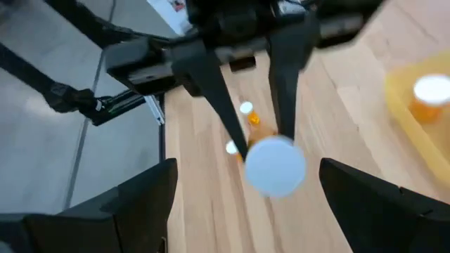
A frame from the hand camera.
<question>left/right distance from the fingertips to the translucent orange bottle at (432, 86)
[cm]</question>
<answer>Roughly 28.2 cm to the right.</answer>
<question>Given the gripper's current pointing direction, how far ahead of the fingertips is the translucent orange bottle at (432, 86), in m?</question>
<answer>0.224 m.</answer>
